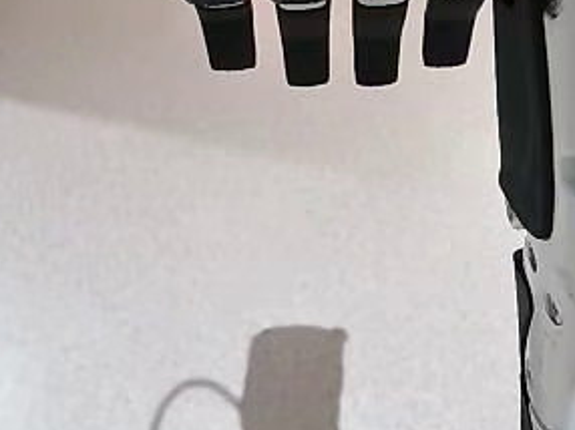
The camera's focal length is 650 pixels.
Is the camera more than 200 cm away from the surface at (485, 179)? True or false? false
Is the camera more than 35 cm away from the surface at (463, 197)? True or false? true
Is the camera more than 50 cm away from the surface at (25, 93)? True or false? true
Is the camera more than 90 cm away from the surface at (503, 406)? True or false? false
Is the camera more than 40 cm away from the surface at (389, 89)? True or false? true
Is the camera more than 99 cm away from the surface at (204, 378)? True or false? false
